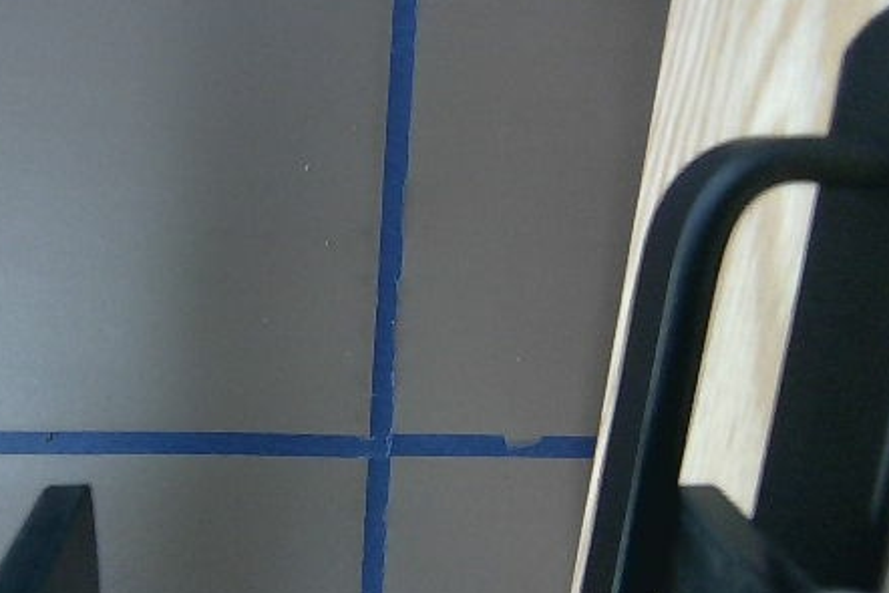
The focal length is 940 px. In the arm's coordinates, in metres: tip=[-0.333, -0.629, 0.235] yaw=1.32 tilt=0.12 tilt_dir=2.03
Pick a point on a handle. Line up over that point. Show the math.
Handle: pixel (652, 407)
Going straight down, the gripper lands at: (298, 305)
Gap right in the picture ≈ 0.036 m
Gap up in the picture ≈ 0.023 m (as if seen from straight overhead; perspective puts the point's pixel below the landing spot)
Picture right, in the arm's axes = (cos(yaw), sin(yaw)) = (cos(1.32), sin(1.32)) = (0.248, 0.969)
Picture up, in the arm's axes = (-sin(yaw), cos(yaw)) = (-0.969, 0.248)
Move = gap right × picture right + gap up × picture up = 0.036 × (0.248, 0.969) + 0.023 × (-0.969, 0.248) = (-0.013, 0.041) m
Target = tip + move = (-0.333, -0.629) + (-0.013, 0.041) = (-0.346, -0.588) m
Distance to move = √((-0.013)² + 0.041²) = 0.043 m
Lined up already (within 0.02 m)? 0.043 ≥ 0.02, so no
